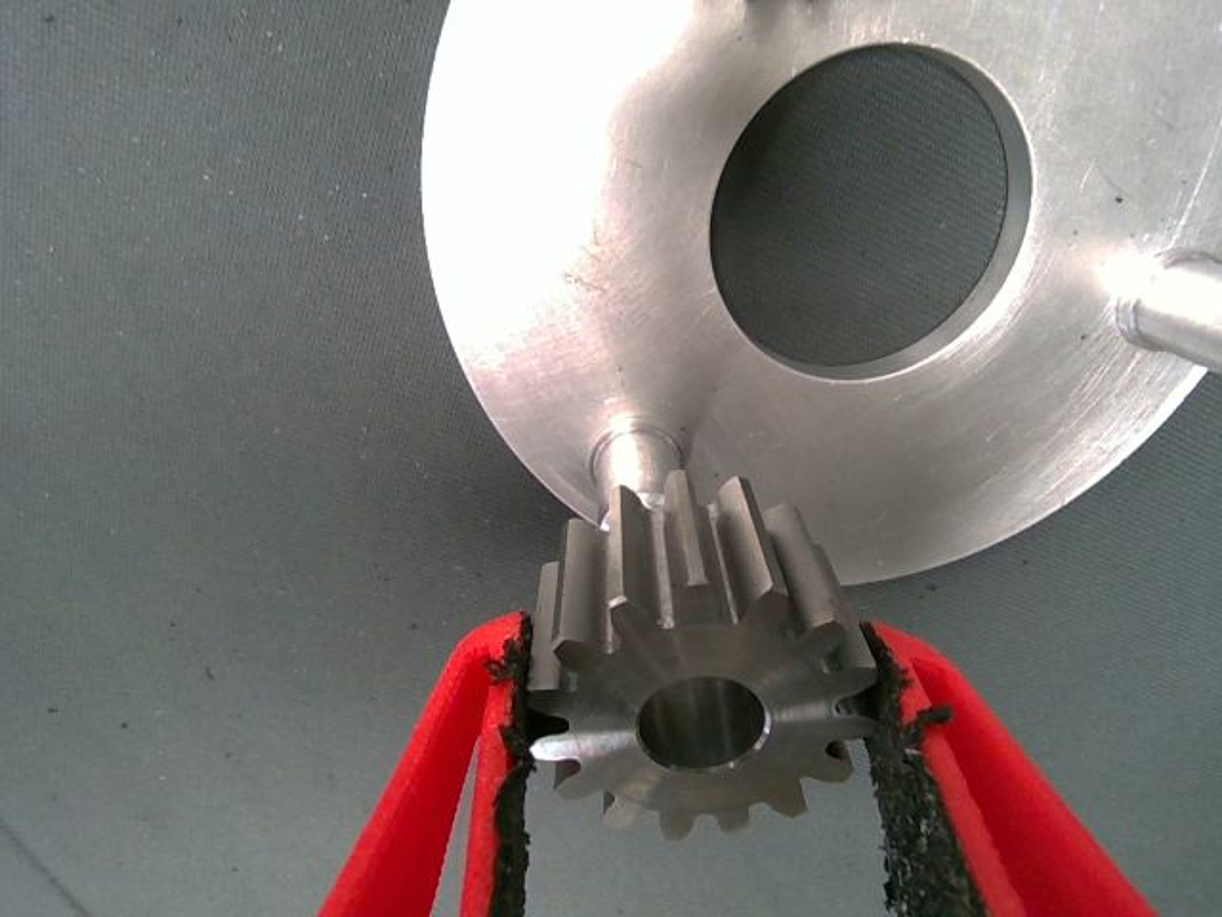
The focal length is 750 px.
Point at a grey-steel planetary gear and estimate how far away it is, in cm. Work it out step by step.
Pixel: (701, 660)
Opposite edges: (533, 645), (873, 668)
Apparent size = sqrt((873 - 533)**2 + (668 - 645)**2) = 341 px
Real size ~ 3.8 cm
Distance from the camera = focal length * real size / apparent size = 750 * 3.8 / 341 = 8.4 cm
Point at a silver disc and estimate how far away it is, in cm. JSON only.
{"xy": [587, 119], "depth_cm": 10.6}
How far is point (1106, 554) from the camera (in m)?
0.155
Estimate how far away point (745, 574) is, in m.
0.080
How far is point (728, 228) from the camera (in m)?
0.119
